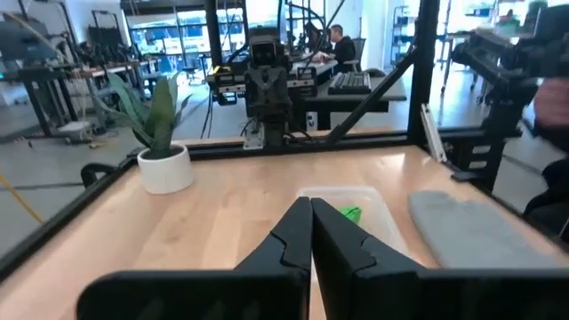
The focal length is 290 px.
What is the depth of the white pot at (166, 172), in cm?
53.3
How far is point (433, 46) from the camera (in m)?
0.64
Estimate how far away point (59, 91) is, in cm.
347.1
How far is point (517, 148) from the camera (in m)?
2.60
